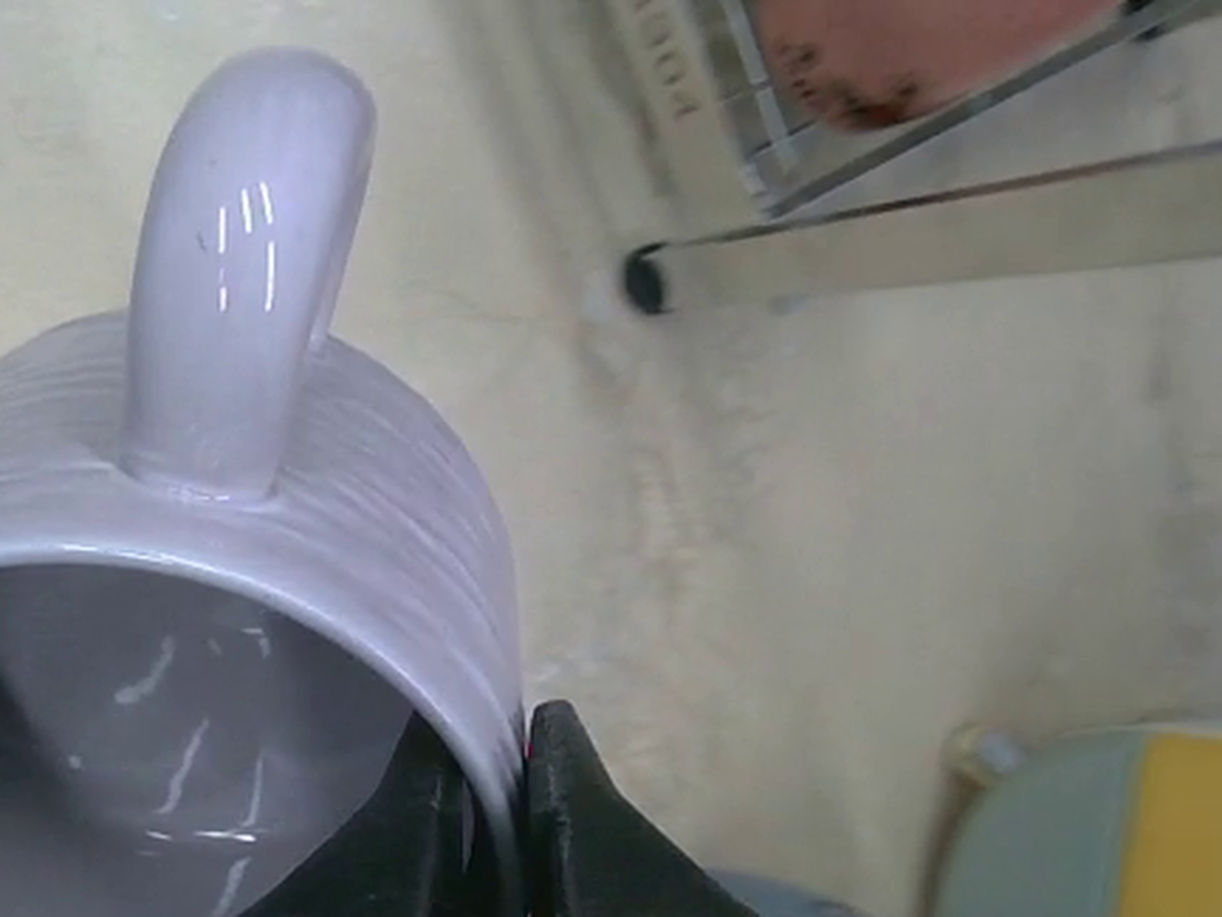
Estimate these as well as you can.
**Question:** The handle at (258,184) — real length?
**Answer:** About 0.042 m

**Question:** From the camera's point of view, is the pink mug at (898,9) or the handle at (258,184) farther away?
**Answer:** The pink mug

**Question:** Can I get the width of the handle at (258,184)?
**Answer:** About 0.018 m

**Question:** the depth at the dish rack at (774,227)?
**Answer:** About 0.309 m

